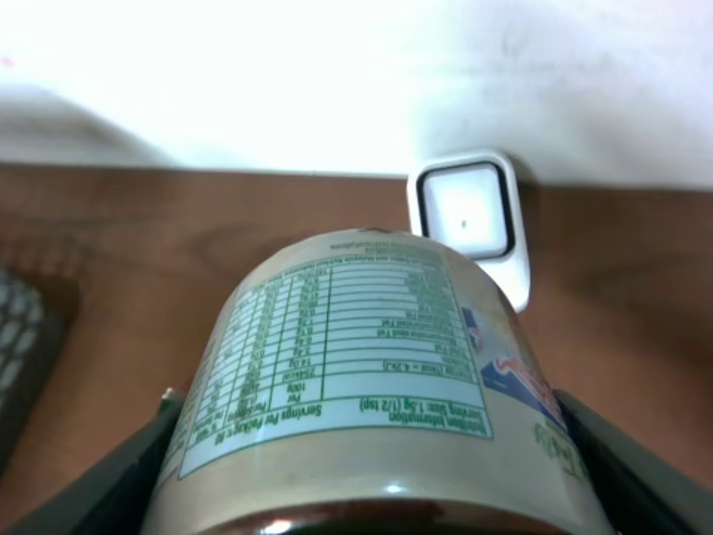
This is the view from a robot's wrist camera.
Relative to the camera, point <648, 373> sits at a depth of 15 inches.
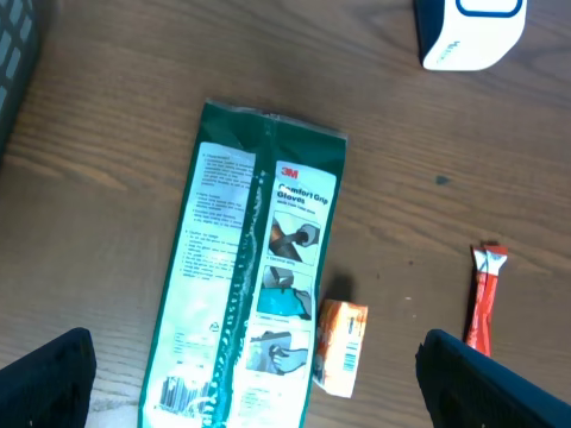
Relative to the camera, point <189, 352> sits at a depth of 12 inches.
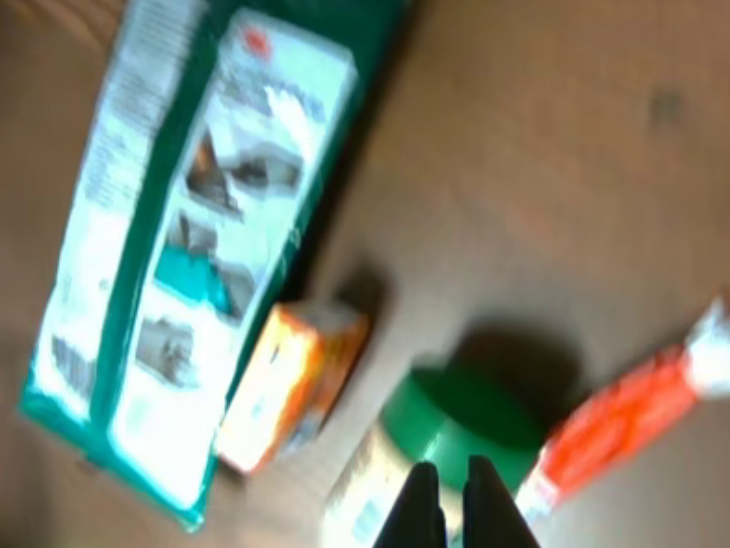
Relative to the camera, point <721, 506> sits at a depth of 9 inches.
